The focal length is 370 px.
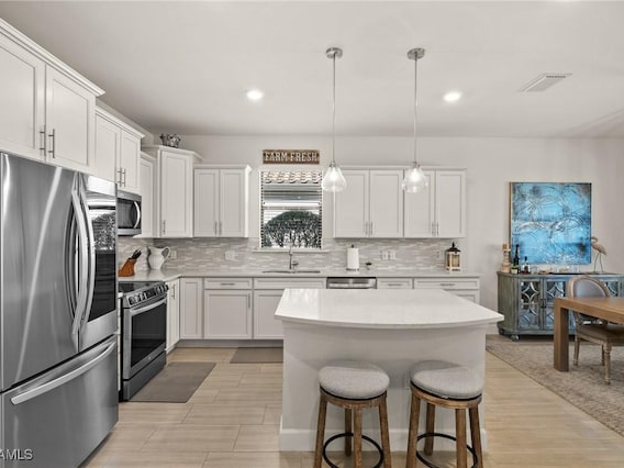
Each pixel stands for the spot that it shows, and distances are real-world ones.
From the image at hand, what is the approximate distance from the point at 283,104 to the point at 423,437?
318 cm

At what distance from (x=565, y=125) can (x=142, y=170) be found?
16.7 ft

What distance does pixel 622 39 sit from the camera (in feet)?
8.47

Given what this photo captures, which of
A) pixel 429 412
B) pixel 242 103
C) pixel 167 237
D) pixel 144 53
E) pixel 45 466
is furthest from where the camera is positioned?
pixel 167 237

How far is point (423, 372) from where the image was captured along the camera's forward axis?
6.55 feet

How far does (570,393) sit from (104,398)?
11.8 feet

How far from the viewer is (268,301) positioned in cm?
437

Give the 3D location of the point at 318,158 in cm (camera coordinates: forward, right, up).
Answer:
(504, 8, 103)

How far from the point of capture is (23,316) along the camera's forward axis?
1.66 m

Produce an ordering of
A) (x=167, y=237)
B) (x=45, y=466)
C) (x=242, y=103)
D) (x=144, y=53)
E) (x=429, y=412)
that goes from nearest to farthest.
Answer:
1. (x=45, y=466)
2. (x=429, y=412)
3. (x=144, y=53)
4. (x=242, y=103)
5. (x=167, y=237)

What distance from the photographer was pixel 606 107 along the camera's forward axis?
3.96m

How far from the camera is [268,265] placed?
16.4ft

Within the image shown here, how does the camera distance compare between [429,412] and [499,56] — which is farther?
[499,56]

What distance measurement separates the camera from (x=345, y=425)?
7.47 ft

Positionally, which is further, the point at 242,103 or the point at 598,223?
the point at 598,223

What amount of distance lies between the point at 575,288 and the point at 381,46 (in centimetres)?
318

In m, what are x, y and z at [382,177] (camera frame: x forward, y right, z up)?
(4.77, 0.91, 0.73)

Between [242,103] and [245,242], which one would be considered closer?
[242,103]

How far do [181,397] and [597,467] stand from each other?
289cm

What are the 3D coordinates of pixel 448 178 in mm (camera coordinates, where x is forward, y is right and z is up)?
(4802, 1770, 719)

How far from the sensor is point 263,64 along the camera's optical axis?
9.63 ft

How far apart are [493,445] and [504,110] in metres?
3.33

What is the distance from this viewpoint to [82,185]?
2052 millimetres
